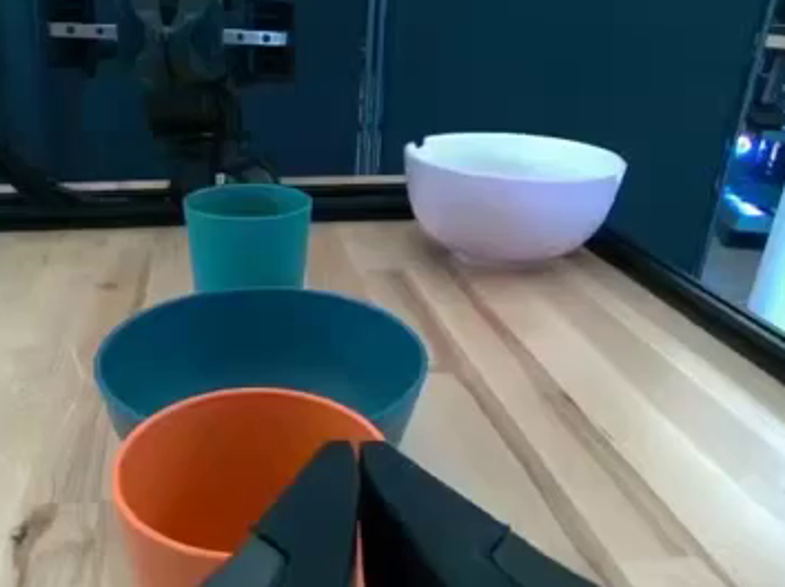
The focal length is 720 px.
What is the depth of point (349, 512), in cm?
7.9
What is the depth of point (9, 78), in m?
1.35
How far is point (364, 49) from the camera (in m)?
1.36
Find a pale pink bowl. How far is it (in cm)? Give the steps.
Pixel: (508, 189)
Edges: (411, 199), (615, 199)
Size in the image = 615 - 411 = 204 px
Actual size ≈ 16.3 cm
Depth = focal length · actual size / size in the image = 720 · 16.3 / 204 = 57.5 cm
